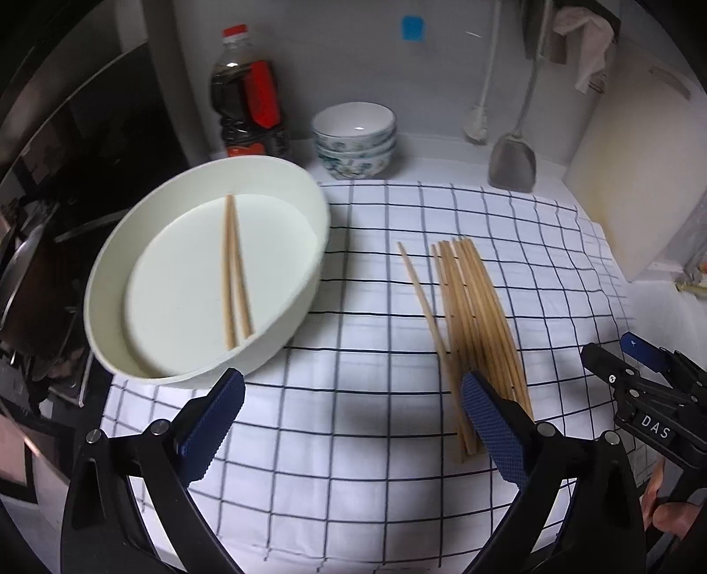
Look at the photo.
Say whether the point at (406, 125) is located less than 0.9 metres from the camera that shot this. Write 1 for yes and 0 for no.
1

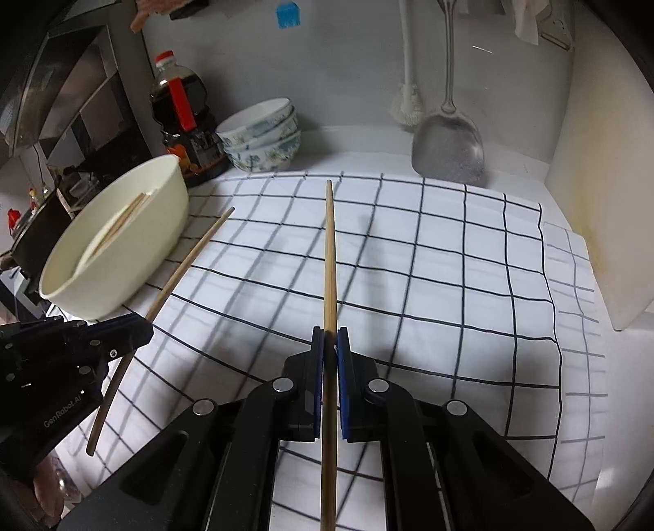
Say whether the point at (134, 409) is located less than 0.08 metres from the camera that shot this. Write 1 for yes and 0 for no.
0

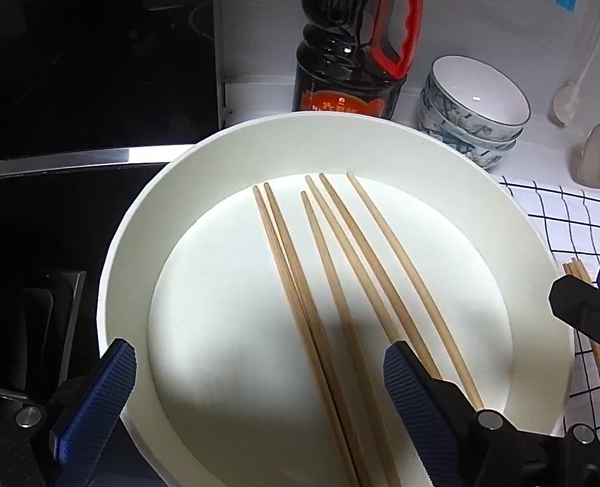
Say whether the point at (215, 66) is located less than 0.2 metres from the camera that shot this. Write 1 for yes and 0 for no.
0

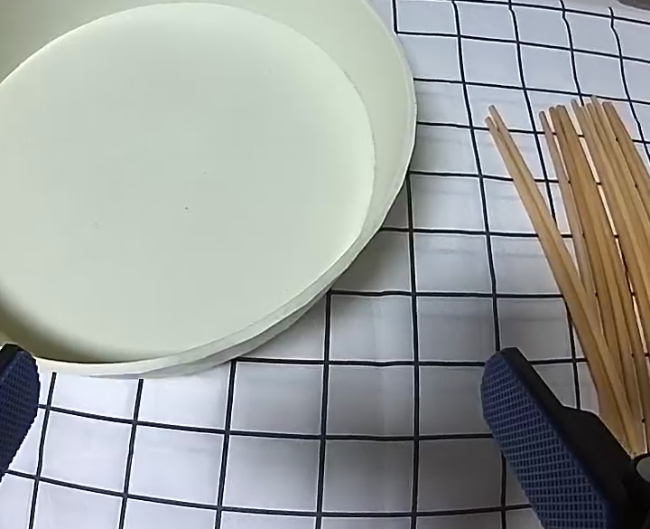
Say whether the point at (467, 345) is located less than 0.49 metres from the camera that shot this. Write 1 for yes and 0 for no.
1

